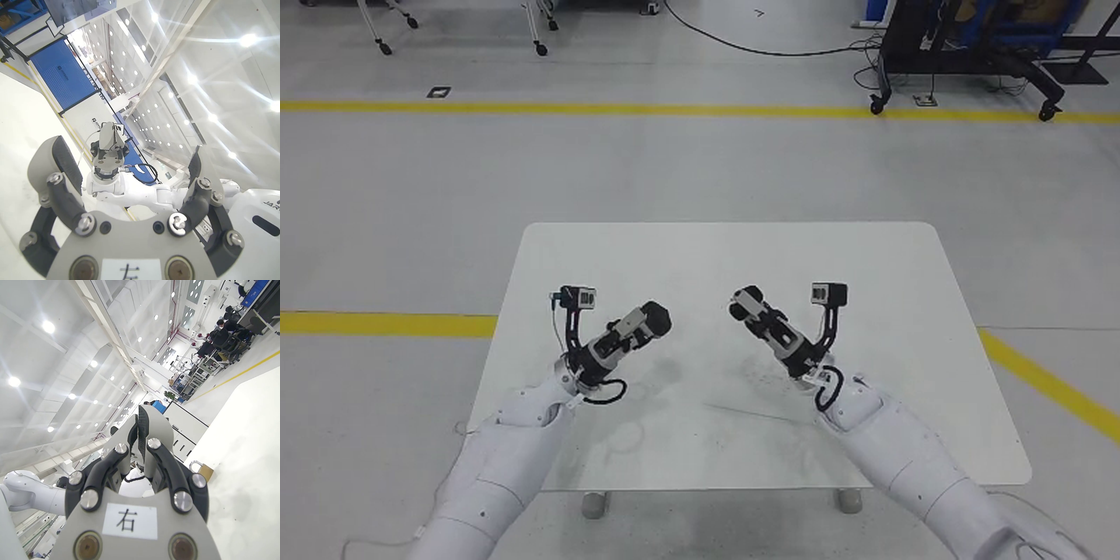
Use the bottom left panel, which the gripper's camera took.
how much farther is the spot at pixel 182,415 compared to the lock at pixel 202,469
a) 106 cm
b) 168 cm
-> b
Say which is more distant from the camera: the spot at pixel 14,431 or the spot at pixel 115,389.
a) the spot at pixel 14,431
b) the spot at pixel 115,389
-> b
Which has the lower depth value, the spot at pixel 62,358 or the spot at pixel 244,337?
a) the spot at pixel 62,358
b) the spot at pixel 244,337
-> a
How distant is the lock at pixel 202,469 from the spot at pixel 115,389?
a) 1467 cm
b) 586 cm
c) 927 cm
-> b
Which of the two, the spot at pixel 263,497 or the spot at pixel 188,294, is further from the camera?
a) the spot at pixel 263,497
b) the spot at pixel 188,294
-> b
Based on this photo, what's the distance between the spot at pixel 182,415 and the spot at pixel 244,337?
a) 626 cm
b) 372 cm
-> b
